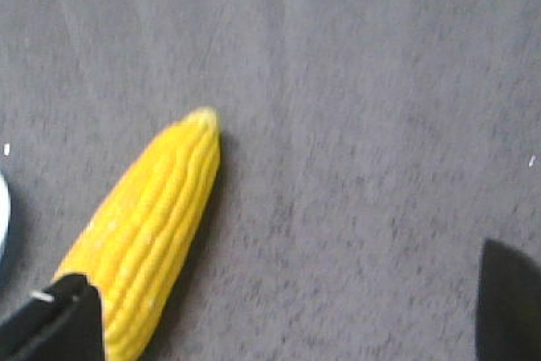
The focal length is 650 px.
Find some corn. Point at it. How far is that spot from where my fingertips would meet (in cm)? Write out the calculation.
Where the fingertips would meet: pixel (297, 315), depth ~ 11.7 cm
Corn: pixel (130, 251), depth ~ 29.7 cm
Forward = object depth - fingertip depth = 29.7 - 11.7 = 18.0 cm
Right of the fingertips ~ -7.1 cm
Down from the fingertips ~ 2.1 cm
Distance = sqrt(forward**2 + right**2 + down**2) = sqrt(18.0**2 + (-7.1)**2 + 2.1**2) = 19.5 cm
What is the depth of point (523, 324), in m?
0.098
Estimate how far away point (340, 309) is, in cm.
32.1
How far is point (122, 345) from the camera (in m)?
0.278
